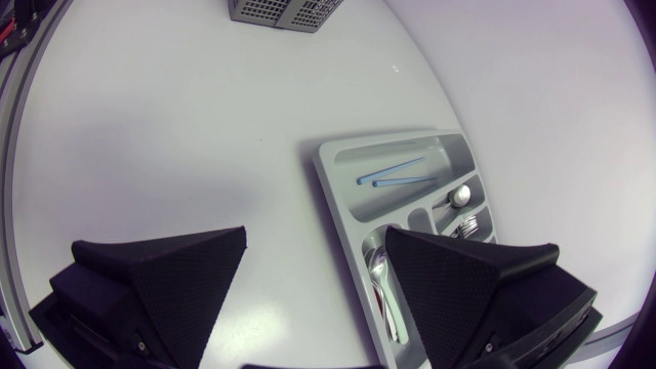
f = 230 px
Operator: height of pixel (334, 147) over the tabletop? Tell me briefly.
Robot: It's 1.3 inches up.
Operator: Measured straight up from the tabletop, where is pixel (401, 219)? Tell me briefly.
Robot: Its height is 1.6 inches.
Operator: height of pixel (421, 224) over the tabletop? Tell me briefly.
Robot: Its height is 1.4 inches.
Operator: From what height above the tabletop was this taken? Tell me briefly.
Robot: It's 7.4 inches up.
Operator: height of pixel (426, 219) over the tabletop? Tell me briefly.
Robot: It's 1.7 inches up.
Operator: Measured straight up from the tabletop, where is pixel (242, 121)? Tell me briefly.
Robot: It's 0.0 inches up.
